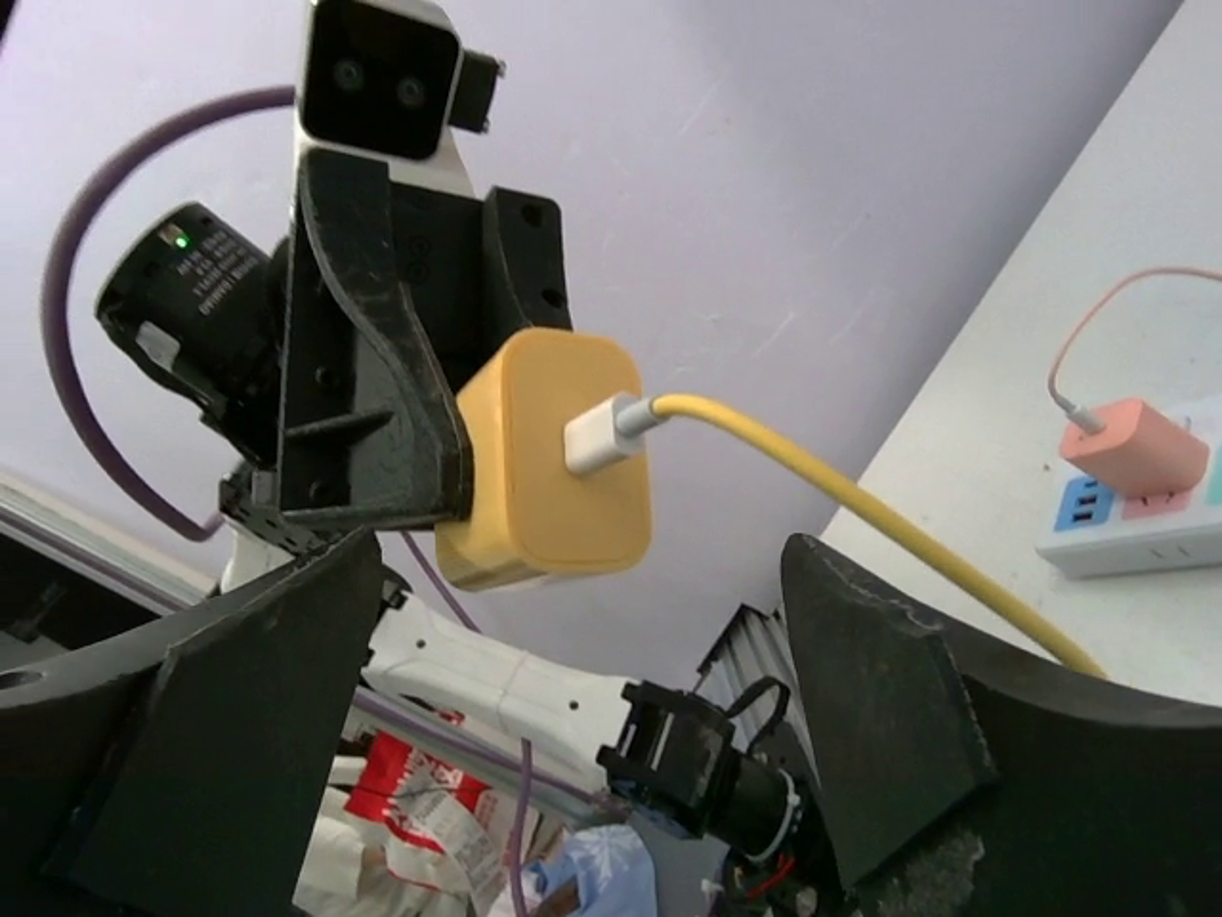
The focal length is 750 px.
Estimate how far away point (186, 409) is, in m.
0.738
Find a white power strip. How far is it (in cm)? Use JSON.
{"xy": [1148, 532], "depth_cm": 35.1}
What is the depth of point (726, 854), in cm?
57.5
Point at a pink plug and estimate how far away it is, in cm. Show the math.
Position in the image: (1131, 444)
Edge pixels: (1110, 488), (1160, 413)
Span in the image = √((1160 − 1110)² + (488 − 413)²) = 90 px
Physical span ≈ 4.4 cm
Depth = focal length × physical span / span in the image = 750 × 4.4 / 90 = 36.7 cm
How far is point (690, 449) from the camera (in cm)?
79.7
